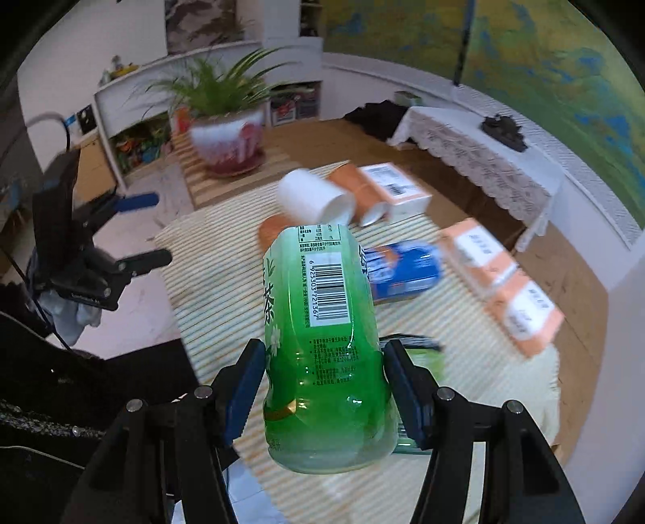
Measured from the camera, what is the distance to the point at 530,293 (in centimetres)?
26.0

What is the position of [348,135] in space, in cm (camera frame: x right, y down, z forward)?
(14.1, -85.8, 131.3)

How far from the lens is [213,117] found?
351 millimetres

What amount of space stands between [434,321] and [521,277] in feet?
0.52

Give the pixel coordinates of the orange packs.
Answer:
(500, 282)

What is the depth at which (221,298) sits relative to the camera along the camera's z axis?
11.48 inches

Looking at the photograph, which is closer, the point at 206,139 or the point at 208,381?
the point at 208,381

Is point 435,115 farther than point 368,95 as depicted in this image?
No

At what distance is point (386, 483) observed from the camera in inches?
6.99

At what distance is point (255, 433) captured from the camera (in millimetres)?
206

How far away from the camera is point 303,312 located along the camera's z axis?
0.11 metres

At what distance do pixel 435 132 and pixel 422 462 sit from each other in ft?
3.68

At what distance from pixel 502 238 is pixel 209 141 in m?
1.42

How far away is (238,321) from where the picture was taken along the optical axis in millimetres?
277

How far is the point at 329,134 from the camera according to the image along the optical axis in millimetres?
1312

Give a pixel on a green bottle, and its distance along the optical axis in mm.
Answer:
(323, 343), 104 mm

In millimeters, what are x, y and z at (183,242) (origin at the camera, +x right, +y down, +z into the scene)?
(-221, -58, 343)

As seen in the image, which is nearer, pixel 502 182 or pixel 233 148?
pixel 233 148
